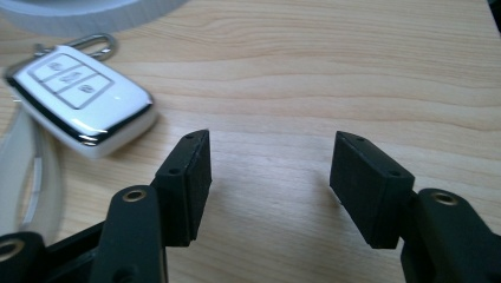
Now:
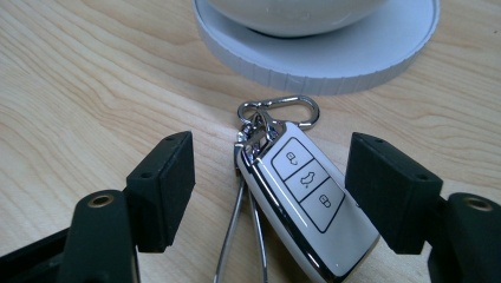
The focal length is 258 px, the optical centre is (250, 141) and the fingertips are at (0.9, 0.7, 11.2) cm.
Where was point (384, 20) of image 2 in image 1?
out of view
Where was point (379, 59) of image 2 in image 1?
out of view
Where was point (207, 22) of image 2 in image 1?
out of view
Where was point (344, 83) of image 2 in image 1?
[131, 11]
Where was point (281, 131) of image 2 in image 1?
[50, 51]
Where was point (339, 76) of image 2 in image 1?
[119, 4]
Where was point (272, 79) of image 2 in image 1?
[67, 28]
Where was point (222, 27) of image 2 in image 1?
out of view
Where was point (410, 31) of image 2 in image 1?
out of view
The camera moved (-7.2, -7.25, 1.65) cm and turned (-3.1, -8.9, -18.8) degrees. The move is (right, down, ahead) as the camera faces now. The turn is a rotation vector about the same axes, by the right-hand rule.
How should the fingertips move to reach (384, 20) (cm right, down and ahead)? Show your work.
Same point in image 1: out of view, so can't triangulate
Depth: about 16.4 cm
Right of the camera: about 8.7 cm
Down from the camera: about -7.8 cm
Offset = (right, down, depth) - fingertips = (8.7, -7.8, 16.4) - (0.9, 0.7, 11.2) = (7.8, -8.5, 5.2) cm
Between the fingers? no
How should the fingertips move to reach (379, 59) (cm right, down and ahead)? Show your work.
Same point in image 1: out of view, so can't triangulate
Depth: about 14.8 cm
Right of the camera = (x - centre x) * depth / focal length = (379 - 250) * 14.8 / 258 = 7.4 cm
Down from the camera = (y - centre y) * depth / focal length = (59 - 141) * 14.8 / 258 = -4.7 cm
Offset = (right, down, depth) - fingertips = (7.4, -4.7, 14.8) - (0.9, 0.7, 11.2) = (6.5, -5.4, 3.6) cm
Between the fingers? no
